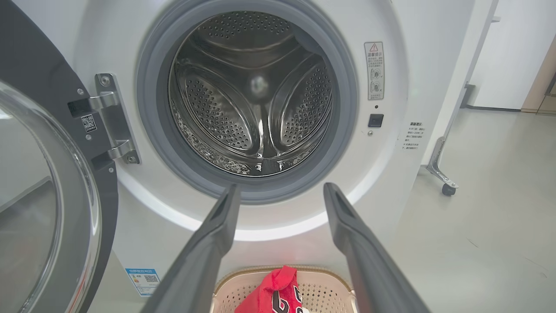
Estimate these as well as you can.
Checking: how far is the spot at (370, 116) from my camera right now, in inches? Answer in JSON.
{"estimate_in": 12.2}
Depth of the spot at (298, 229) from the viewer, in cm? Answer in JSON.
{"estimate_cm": 40.5}
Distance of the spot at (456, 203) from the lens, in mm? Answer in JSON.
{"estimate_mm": 891}
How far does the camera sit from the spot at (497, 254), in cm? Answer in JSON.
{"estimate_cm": 67.2}
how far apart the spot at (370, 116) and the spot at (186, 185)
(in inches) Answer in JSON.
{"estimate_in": 12.3}
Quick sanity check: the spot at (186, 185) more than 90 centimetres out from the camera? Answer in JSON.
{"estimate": false}
